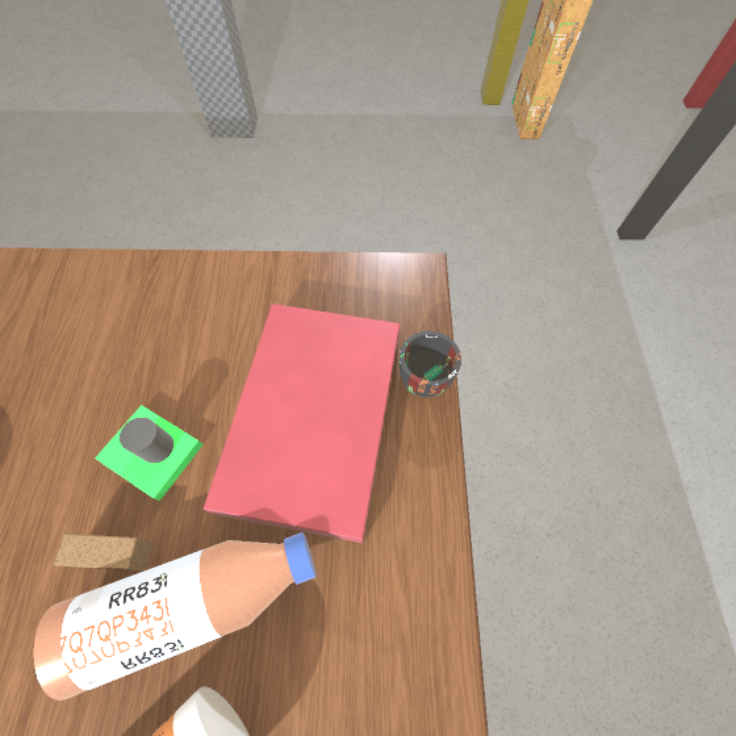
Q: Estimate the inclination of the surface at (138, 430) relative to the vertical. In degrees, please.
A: 90 degrees
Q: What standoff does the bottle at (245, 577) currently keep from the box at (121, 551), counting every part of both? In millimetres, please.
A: 5 mm
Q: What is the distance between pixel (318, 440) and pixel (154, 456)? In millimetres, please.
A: 124 mm
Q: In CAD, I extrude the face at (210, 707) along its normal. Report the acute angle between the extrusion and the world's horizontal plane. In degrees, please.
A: 0 degrees
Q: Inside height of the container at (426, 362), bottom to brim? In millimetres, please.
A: 25 mm
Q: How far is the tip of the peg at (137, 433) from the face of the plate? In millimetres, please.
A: 33 mm
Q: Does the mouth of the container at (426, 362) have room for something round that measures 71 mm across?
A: no
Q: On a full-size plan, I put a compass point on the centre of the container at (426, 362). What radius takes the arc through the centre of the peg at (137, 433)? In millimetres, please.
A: 230 mm
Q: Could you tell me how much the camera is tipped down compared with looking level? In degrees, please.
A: 63 degrees
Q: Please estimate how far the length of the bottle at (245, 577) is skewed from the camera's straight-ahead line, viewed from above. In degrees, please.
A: 69 degrees
